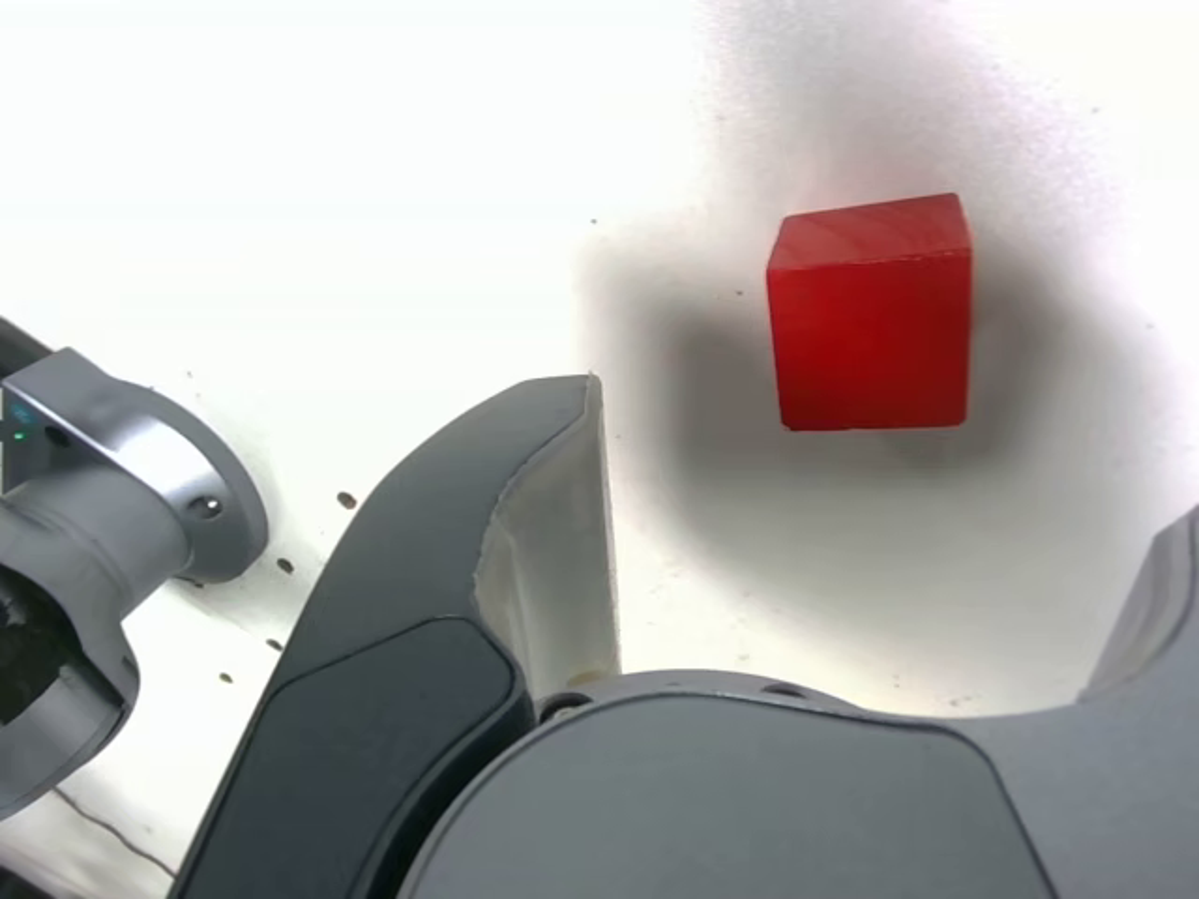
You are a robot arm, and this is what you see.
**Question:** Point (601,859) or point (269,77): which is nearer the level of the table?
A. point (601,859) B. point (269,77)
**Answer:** B. point (269,77)

